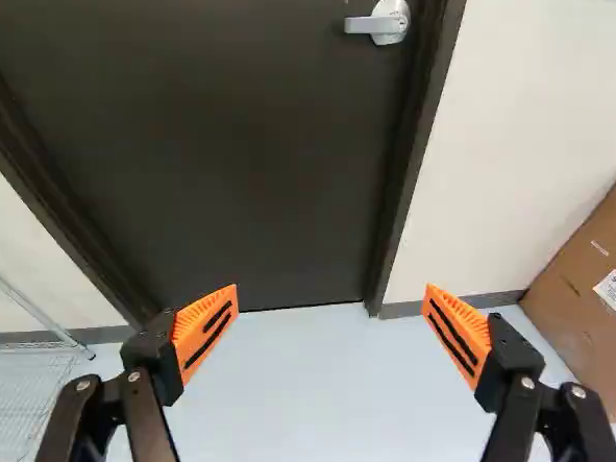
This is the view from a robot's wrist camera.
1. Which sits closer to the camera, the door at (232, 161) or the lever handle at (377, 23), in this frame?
lever handle
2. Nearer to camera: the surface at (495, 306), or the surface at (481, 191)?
surface at (481, 191)
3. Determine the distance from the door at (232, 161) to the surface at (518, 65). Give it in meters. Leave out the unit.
0.718
